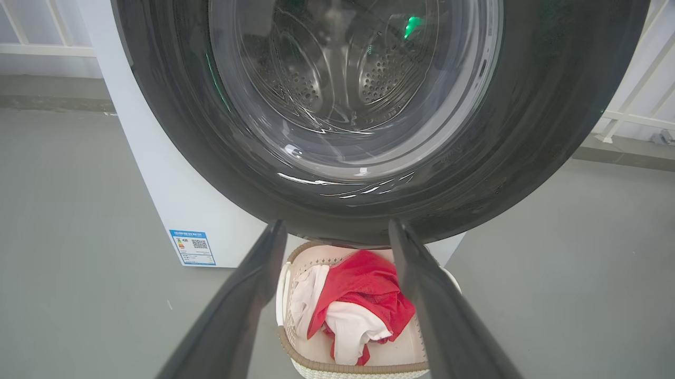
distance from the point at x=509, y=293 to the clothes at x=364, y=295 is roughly 469 mm
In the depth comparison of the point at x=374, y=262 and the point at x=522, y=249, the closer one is the point at x=374, y=262.
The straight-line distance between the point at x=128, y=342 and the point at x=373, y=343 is 439 mm.
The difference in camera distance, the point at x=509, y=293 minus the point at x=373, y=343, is 169 mm.
